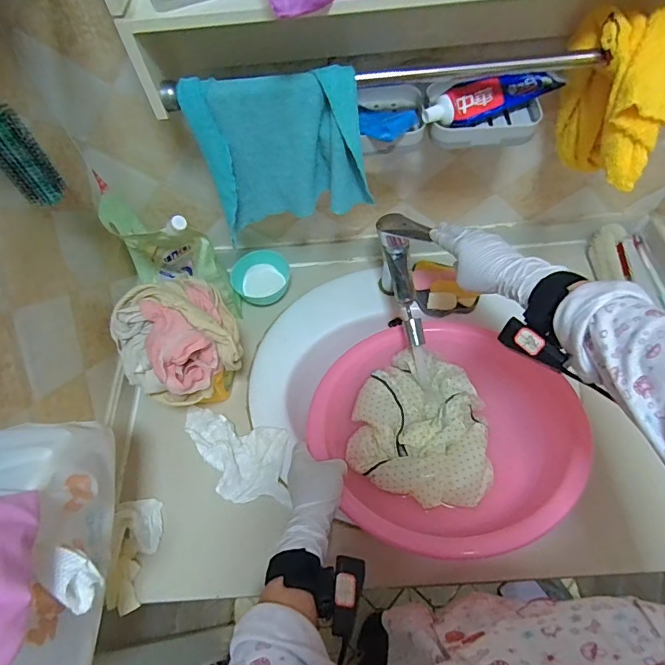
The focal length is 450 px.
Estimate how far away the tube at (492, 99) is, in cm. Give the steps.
Opposite edges: (421, 119), (562, 79)
Real span: about 17.2 cm
Apparent span = sqrt((562 - 421)^2 + (119 - 79)^2) = 147 px
Distance = focal length * real span / apparent span = 450 * 17.2 / 147 = 52.7 cm
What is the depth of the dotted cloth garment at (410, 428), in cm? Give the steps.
Opposite edges: (427, 352), (427, 509)
Real span: about 22.0 cm
Apparent span = 509 - 352 = 157 px
Distance = focal length * real span / apparent span = 450 * 22.0 / 157 = 63.1 cm
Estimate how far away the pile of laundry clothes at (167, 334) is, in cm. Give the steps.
Opposite edges: (110, 333), (240, 333)
Real span: about 17.3 cm
Apparent span = 240 - 110 = 130 px
Distance = focal length * real span / apparent span = 450 * 17.3 / 130 = 59.9 cm
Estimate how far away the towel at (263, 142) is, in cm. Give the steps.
Opposite edges: (180, 110), (356, 83)
Real span: about 21.5 cm
Apparent span = sqrt((356 - 180)^2 + (110 - 83)^2) = 178 px
Distance = focal length * real span / apparent span = 450 * 21.5 / 178 = 54.4 cm
